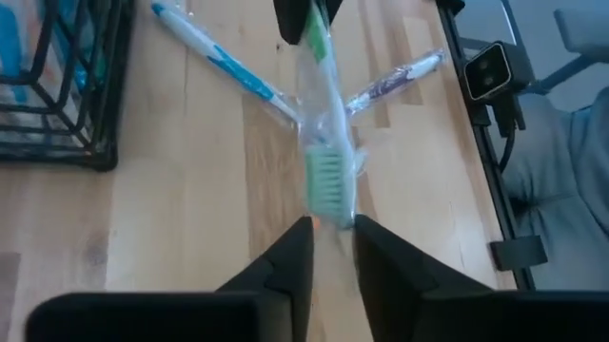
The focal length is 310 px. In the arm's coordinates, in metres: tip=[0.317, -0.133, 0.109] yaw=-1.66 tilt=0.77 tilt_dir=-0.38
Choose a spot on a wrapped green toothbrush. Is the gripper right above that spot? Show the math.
Wrapped green toothbrush: at (326, 171)
Going straight down, the gripper lands at: (335, 227)
Gap right in the image ~ -0.006 m
Gap up in the image ~ 0.016 m
Image right, in the arm's axes = (cos(yaw), sin(yaw)) = (cos(-1.66), sin(-1.66)) = (-0.089, -0.996)
Image up, in the arm's axes = (-sin(yaw), cos(yaw)) = (0.996, -0.089)
Move = gap right * image right + gap up * image up = -0.006 * (-0.089, -0.996) + 0.016 * (0.996, -0.089) = (0.016, 0.005) m
New position = tip + move = (0.317, -0.133) + (0.016, 0.005) = (0.333, -0.128) m
Distance to move = sqrt(0.016**2 + 0.005**2) = 0.017 m
Lined up (within 0.02 m)? 0.017 < 0.02, so yes
